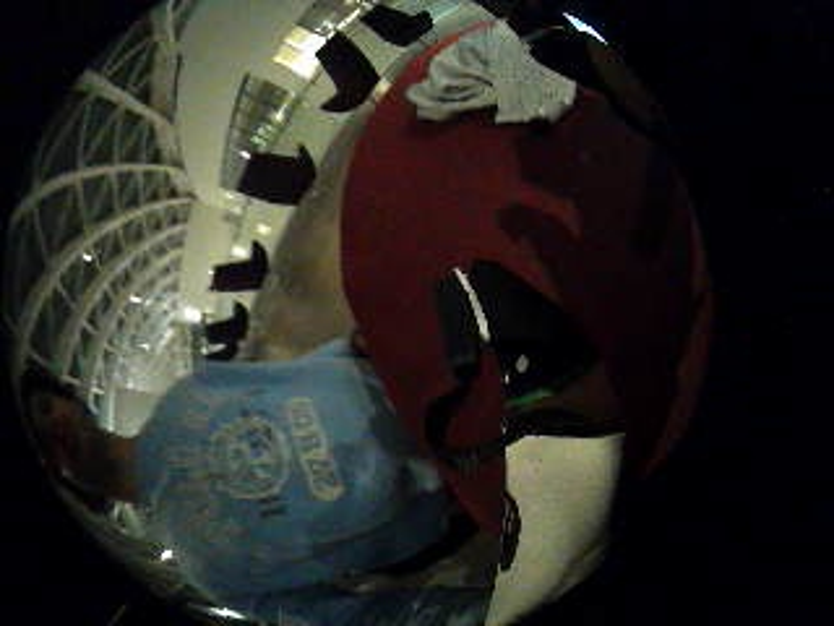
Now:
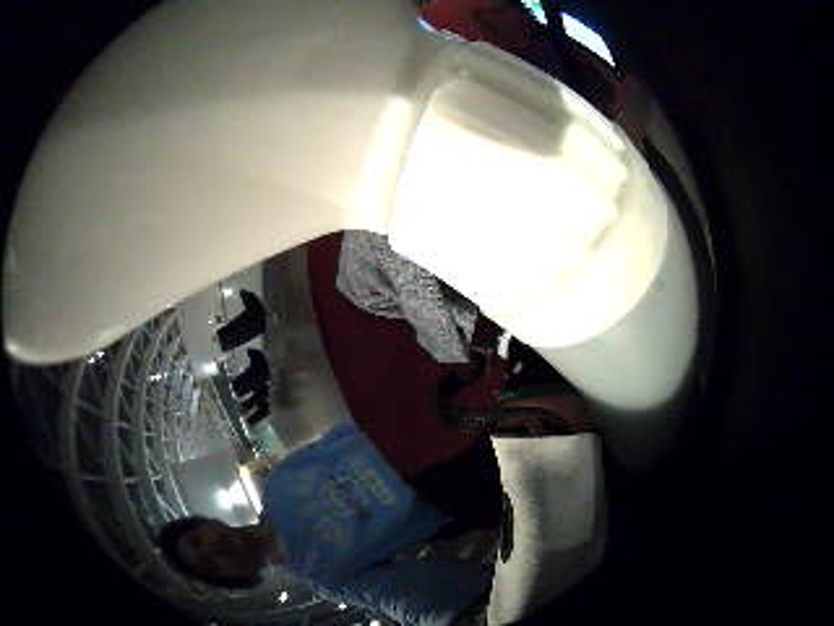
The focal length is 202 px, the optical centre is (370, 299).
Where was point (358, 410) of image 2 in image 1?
[355, 282]
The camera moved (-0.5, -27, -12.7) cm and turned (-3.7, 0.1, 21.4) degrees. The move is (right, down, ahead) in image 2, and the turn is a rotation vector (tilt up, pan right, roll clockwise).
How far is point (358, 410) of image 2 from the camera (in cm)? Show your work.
Match in image 1: (355, 282)
Lens distortion: too large to triangulate
Depth ≈ 39.6 cm
